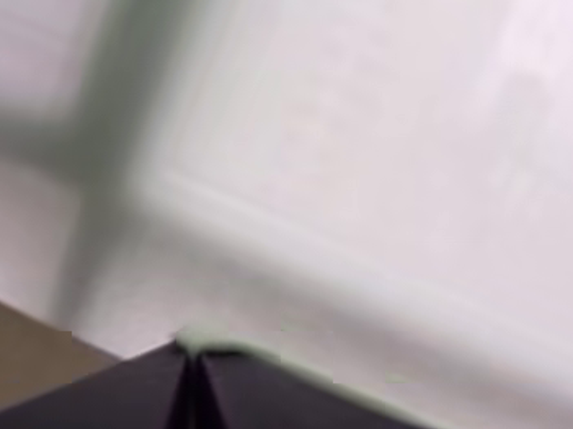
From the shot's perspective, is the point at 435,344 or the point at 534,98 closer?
the point at 534,98

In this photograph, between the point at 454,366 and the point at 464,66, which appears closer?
the point at 464,66

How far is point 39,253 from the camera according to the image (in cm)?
64.7

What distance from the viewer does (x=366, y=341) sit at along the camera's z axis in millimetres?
717

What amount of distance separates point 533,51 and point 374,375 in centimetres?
45.8

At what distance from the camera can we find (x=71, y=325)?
0.689 m

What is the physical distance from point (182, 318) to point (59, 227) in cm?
19.2

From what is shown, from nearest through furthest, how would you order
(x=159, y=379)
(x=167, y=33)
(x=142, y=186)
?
(x=159, y=379)
(x=167, y=33)
(x=142, y=186)

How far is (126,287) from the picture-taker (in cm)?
67.4

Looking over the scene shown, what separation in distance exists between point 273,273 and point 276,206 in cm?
8.6

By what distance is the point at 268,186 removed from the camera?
25.10 inches

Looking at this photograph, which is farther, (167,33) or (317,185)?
(317,185)

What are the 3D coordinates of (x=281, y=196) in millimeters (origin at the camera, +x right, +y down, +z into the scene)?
(-5, -20, 644)

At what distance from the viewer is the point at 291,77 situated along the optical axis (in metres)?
0.593

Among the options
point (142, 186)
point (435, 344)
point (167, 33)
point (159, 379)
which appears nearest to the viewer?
point (159, 379)

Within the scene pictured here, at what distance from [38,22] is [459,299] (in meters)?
0.607

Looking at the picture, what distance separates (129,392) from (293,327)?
646mm

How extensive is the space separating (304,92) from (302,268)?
211 millimetres

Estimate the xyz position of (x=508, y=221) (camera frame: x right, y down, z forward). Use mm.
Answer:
(278, 8, 665)

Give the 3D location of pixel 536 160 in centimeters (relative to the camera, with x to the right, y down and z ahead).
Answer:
(30.6, -6.3, 63.7)

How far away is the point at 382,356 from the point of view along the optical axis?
0.727 meters

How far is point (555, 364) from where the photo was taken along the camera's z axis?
0.751 metres

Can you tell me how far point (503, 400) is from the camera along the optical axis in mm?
766
